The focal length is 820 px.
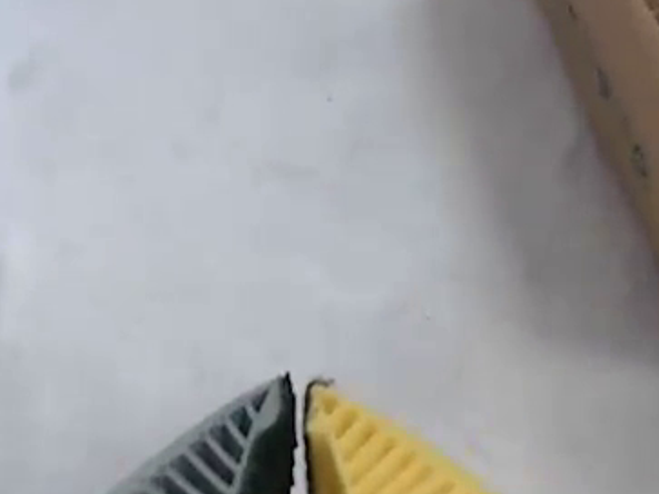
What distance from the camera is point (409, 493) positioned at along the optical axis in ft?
0.35

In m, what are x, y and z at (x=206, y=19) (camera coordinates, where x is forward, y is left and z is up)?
(0.310, 0.046, 0.085)

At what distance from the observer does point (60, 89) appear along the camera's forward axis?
309mm

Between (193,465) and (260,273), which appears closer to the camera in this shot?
(193,465)

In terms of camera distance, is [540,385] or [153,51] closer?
[540,385]

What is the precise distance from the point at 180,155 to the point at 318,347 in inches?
3.50

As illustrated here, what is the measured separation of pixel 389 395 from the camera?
0.732 feet

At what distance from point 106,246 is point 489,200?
124 millimetres

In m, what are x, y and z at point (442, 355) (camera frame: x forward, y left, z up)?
(0.226, -0.031, -0.030)

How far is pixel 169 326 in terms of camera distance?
0.816 ft

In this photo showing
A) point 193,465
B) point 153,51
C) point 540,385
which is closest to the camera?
point 193,465

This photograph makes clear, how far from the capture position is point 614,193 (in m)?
0.24

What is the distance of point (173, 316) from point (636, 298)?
0.14 m

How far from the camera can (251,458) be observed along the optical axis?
0.372 feet

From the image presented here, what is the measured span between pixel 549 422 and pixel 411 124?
10.6 centimetres

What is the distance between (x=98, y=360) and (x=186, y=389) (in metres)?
0.03

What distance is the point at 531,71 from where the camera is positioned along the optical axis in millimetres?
271

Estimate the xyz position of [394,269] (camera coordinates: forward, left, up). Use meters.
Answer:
(0.241, -0.019, -0.007)

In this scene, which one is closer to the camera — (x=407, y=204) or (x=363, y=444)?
(x=363, y=444)

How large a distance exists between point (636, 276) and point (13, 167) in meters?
0.21

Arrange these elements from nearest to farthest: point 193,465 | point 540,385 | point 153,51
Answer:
point 193,465, point 540,385, point 153,51

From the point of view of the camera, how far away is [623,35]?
0.703 ft

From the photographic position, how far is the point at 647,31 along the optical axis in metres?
0.20
